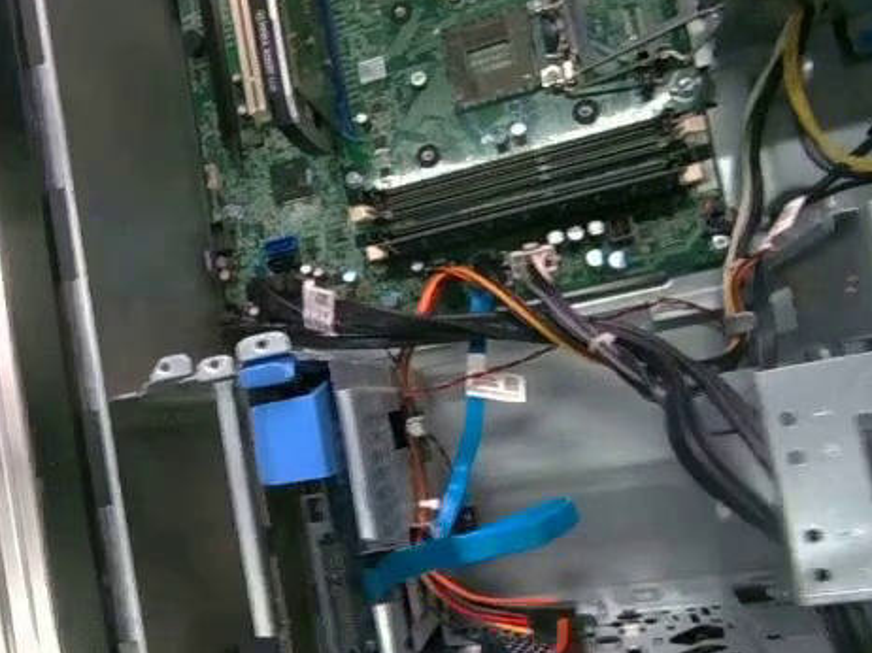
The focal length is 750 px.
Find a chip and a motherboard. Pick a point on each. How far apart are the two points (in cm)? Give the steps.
Chip: pixel (489, 51), depth ≈ 36.0 cm
Motherboard: pixel (448, 89), depth ≈ 36.6 cm
Offset across the image ≈ 2.5 cm
Depth offset = 36.6 − 36.0 = 0.6 cm
Straight-line distance = √(offset across the image² + depth offset²) = √(2.5² + 0.6²) = 2.6 cm
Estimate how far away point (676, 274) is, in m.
0.340
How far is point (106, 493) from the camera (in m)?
0.247
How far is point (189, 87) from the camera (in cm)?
41.1
